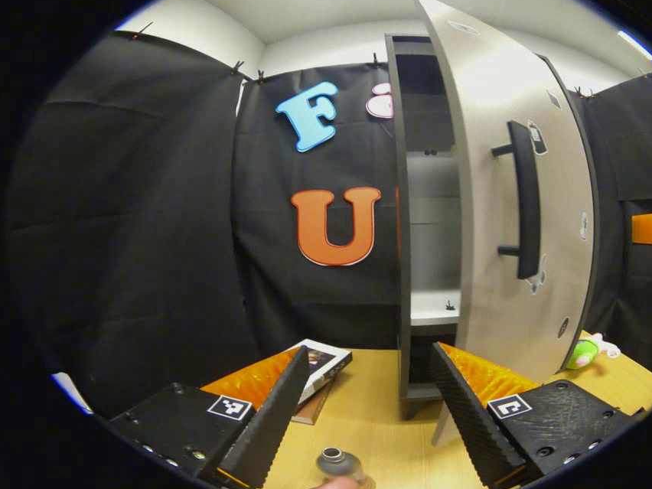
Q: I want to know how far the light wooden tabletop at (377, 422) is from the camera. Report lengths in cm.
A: 41.2
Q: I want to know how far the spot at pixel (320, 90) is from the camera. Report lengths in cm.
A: 86.1
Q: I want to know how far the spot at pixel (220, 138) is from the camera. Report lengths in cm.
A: 82.5
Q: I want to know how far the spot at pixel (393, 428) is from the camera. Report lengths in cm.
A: 38.5
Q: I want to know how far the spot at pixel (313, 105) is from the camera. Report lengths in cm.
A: 87.4
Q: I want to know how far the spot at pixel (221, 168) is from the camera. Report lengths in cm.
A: 84.7
